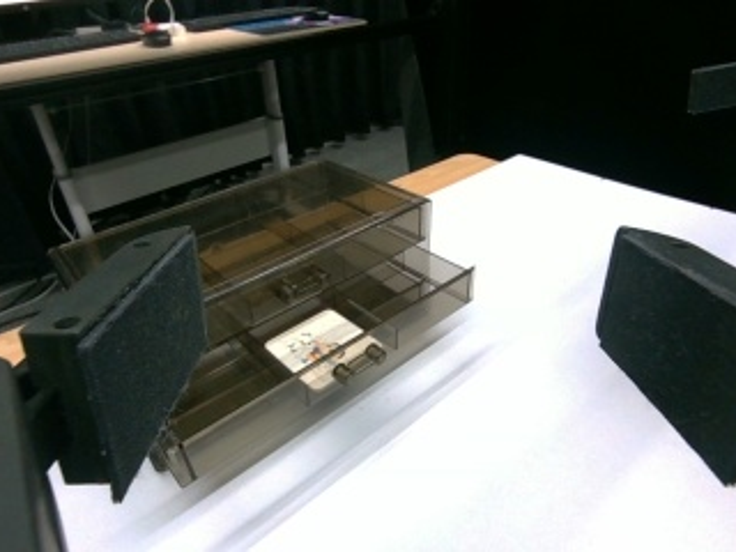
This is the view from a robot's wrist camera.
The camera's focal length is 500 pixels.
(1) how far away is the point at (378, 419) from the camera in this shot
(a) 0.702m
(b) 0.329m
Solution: b
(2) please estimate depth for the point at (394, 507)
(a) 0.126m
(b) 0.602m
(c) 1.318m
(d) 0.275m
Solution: d
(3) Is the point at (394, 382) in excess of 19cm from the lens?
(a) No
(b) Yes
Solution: b
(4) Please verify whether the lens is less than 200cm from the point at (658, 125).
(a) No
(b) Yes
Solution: b
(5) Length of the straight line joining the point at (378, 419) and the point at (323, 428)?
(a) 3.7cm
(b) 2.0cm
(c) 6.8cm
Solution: a
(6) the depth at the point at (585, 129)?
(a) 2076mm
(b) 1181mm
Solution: b
